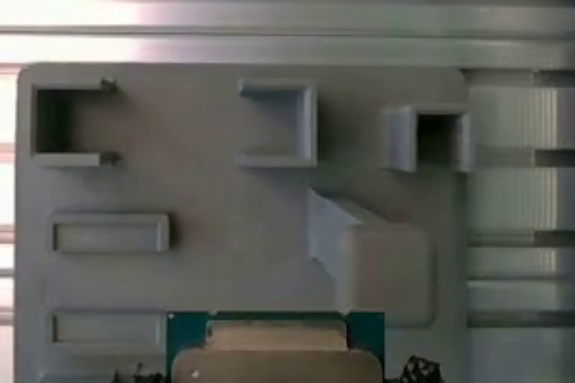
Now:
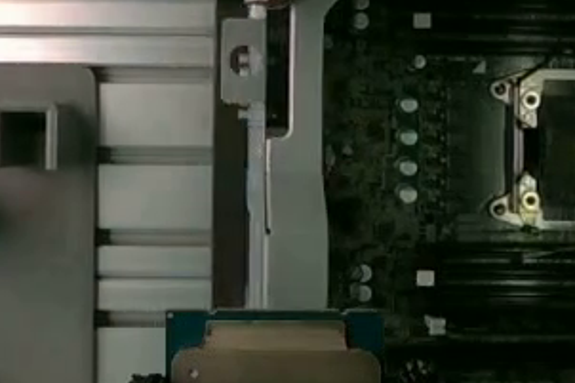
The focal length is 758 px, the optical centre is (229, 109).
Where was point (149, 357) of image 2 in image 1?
[520, 358]
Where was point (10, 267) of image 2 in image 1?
hidden
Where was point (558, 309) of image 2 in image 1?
out of view
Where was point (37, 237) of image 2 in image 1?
hidden
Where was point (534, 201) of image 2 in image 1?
out of view
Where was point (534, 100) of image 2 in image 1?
out of view
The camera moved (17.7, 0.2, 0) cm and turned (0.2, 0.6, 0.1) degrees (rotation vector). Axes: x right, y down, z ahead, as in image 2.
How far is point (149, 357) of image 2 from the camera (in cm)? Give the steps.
Same point in image 1: (520, 358)
Lens distortion: small
Without the rotation = (520, 358) rotated by (-0.2, -0.6, -0.1) degrees = (512, 359)
Parallax in x = 512 - 149 = 363 px
Pixels from centre = 512 - 229 = 283 px
Depth = (focal length × move right - pixels from centre × move ahead) / parallax = (758 × 17.7 - 283 × 0) / 363 = (13416.6 - 0) / 363 = 13416.6 / 363 = 37.0 cm
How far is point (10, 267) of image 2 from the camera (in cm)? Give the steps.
Same point in image 1: hidden, so can't triangulate
Estimated depth ≈ 36.2 cm
